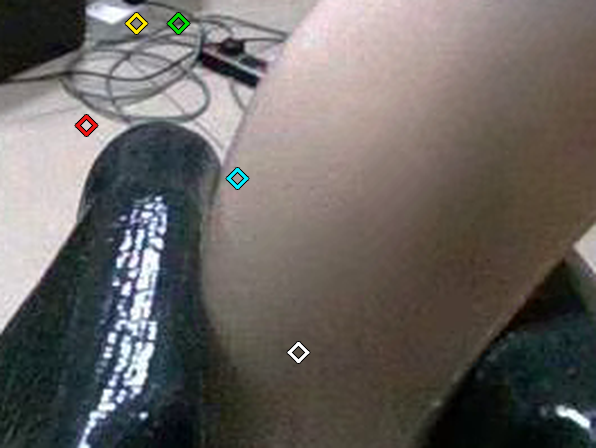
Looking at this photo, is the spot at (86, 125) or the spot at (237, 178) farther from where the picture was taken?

It would be the spot at (86, 125).

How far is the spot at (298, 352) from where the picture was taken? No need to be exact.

The camera is 66mm from the spot at (298, 352).

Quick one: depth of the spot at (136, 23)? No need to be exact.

It's about 1443mm away.

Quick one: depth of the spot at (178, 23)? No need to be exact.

About 1461mm from the camera.

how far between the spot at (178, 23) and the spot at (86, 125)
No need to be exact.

Around 308mm.

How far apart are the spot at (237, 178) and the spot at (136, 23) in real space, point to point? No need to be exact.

It comes to 1435mm.

